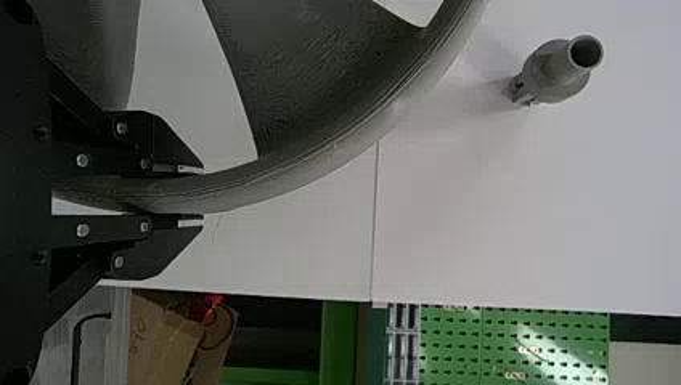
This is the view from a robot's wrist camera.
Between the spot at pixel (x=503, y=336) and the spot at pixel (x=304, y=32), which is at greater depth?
the spot at pixel (x=503, y=336)
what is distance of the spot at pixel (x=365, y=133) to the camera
approx. 120 millimeters
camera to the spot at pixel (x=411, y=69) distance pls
approx. 116 millimeters
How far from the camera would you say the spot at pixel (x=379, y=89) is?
approx. 118 millimeters
